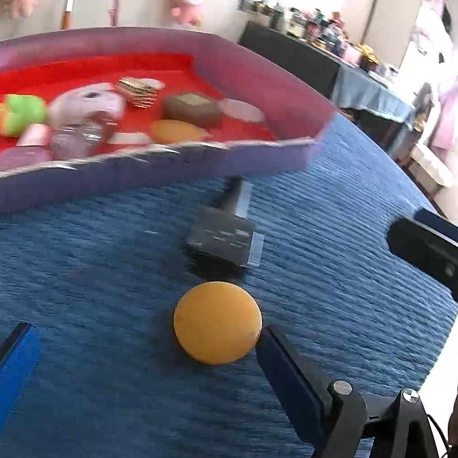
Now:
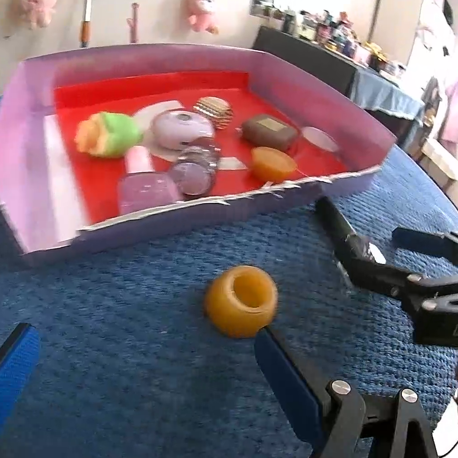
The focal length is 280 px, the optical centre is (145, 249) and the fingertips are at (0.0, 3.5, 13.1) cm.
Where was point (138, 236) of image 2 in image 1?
[0, 204]
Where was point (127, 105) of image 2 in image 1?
[58, 88]
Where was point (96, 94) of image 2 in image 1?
[31, 79]
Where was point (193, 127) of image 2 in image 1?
[96, 104]
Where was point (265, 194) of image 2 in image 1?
[124, 158]
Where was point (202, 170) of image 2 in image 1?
[79, 141]
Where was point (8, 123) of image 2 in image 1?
out of view
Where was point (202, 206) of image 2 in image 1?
[44, 170]
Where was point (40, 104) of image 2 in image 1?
out of view
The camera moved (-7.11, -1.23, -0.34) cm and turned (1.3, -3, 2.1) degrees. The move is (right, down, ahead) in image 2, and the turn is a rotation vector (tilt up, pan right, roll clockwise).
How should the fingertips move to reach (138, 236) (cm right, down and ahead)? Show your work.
Same point in image 1: (0, 204)
Lens distortion: too large to triangulate
Estimated depth ≈ 14.8 cm
Right of the camera = (x − centre x) × depth ÷ focal length = (138 − 145) × 14.8 ÷ 280 = -0.4 cm
Down from the camera = (y − centre y) × depth ÷ focal length = (236 − 249) × 14.8 ÷ 280 = -0.7 cm
From the fingertips = (right, down, depth) − fingertips = (-0.4, -0.7, 14.8) − (0.0, 3.5, 13.1) = (-0.4, -4.2, 1.7) cm
Between the fingers? no
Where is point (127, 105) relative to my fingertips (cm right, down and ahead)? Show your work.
Same point in image 1: (58, 88)
Lens distortion: too large to triangulate
Estimated depth ≈ 27.3 cm
Right of the camera ≈ -1.9 cm
Down from the camera ≈ -15.4 cm
From the fingertips = (right, down, depth) − fingertips = (-1.9, -15.4, 27.3) − (0.0, 3.5, 13.1) = (-1.9, -18.9, 14.2) cm
Between the fingers? no
